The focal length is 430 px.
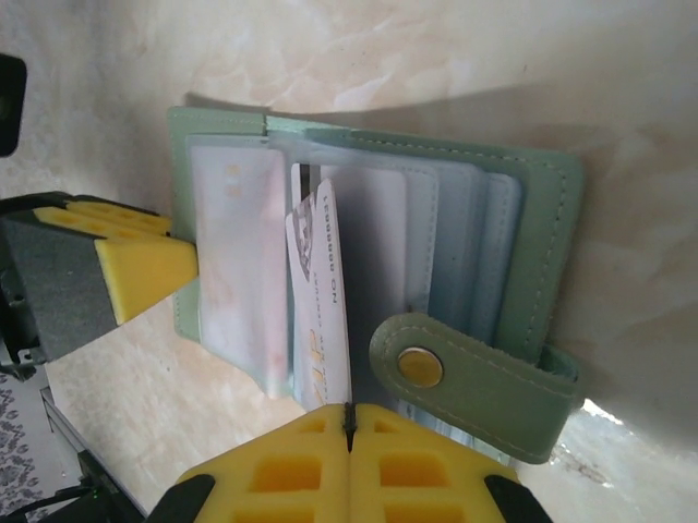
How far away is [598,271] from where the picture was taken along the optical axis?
8.6 centimetres

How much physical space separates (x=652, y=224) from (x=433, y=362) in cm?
4.8

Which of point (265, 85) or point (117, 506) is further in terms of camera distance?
point (117, 506)

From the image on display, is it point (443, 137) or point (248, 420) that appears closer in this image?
point (443, 137)

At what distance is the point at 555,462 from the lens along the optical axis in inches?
4.05

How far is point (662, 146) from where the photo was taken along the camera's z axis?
75 mm

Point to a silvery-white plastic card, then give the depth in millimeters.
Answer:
(322, 283), 104 millimeters

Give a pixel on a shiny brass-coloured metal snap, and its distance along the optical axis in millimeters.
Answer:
(420, 367), 88 millimeters

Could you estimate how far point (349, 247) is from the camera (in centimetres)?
10.8

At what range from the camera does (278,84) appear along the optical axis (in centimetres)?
13.8

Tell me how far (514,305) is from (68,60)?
299mm

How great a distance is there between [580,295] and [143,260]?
152 mm

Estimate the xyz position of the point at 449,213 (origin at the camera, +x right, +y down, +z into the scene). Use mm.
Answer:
(21, -11, 92)

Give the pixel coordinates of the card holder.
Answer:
(551, 251)

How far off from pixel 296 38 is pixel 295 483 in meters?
0.119

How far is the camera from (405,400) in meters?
0.092

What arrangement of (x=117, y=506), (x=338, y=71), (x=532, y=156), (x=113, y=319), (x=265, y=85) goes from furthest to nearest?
(x=117, y=506), (x=113, y=319), (x=265, y=85), (x=338, y=71), (x=532, y=156)

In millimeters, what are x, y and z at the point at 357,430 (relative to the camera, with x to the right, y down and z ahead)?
(1, 30, 77)

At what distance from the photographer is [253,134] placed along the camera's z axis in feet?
0.483

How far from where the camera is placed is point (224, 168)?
0.512ft
